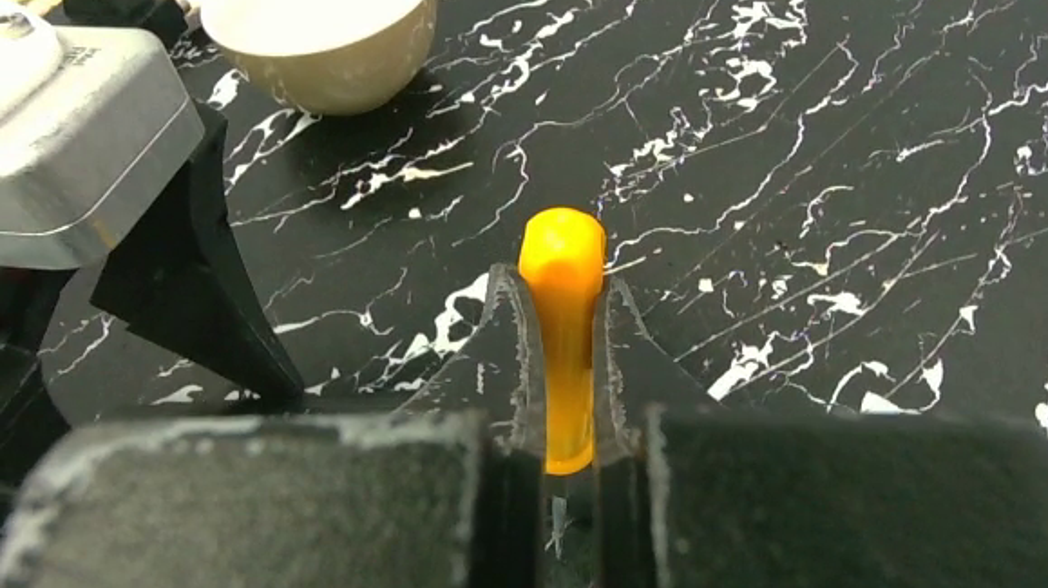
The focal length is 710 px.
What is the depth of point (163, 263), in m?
0.212
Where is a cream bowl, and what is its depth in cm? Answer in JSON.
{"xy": [323, 15], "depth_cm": 38.7}
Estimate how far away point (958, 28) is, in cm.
39.9
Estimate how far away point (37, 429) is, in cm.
15.6
